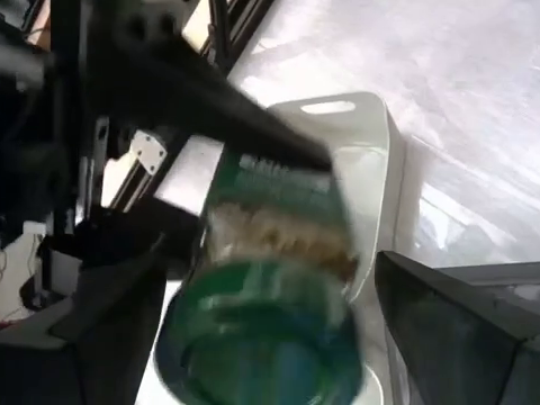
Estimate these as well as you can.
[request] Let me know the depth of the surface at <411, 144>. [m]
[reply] I'd say 0.381 metres.
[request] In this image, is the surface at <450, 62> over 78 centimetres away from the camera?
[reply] Nope.
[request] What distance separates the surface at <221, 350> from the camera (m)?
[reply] The surface at <221, 350> sits about 0.069 metres away.
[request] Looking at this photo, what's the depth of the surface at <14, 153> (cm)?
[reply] It's roughly 10.3 centimetres from the lens.
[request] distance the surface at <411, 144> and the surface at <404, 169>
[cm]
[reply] Close to 2.6 centimetres.
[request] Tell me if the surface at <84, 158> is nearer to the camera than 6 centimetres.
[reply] Nope.
